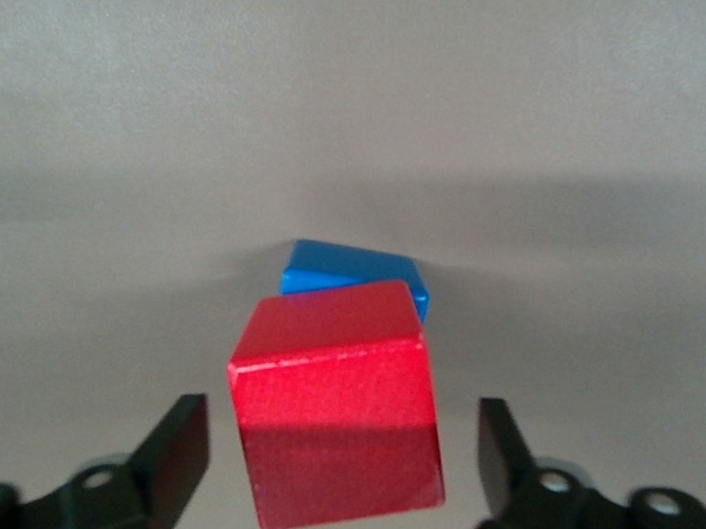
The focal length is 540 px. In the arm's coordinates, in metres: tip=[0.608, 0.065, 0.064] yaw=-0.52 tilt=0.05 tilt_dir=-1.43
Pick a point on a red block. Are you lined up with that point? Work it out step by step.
Red block: pixel (329, 365)
Spot straight below the gripper: (348, 417)
Gap right in the picture ≈ -0.003 m
Gap up in the picture ≈ 0.032 m
Picture right, in the arm's axes = (cos(yaw), sin(yaw)) = (cos(-0.52), sin(-0.52)) = (0.868, -0.497)
Picture up, in the arm's axes = (-sin(yaw), cos(yaw)) = (0.497, 0.868)
Move = gap right × picture right + gap up × picture up = -0.003 × (0.868, -0.497) + 0.032 × (0.497, 0.868) = (0.013, 0.029) m
Goal = tip + move = (0.608, 0.065) + (0.013, 0.029) = (0.621, 0.094) m
Distance to move = √(0.013² + 0.029²) = 0.032 m
Lined up (within 0.02 m)? 0.032 ≥ 0.02, so no
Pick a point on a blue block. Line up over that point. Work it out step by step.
Blue block: pixel (319, 265)
Spot straight below the gripper: (348, 417)
Gap right in the picture ≈ -0.009 m
Gap up in the picture ≈ 0.041 m
Picture right, in the arm's axes = (cos(yaw), sin(yaw)) = (cos(-0.52), sin(-0.52)) = (0.868, -0.497)
Picture up, in the arm's axes = (-sin(yaw), cos(yaw)) = (0.497, 0.868)
Move = gap right × picture right + gap up × picture up = -0.009 × (0.868, -0.497) + 0.041 × (0.497, 0.868) = (0.013, 0.040) m
Goal = tip + move = (0.608, 0.065) + (0.013, 0.040) = (0.621, 0.105) m
Distance to move = √(0.013² + 0.040²) = 0.042 m
Lined up before the move (within 0.02 m)? 0.042 ≥ 0.02, so no
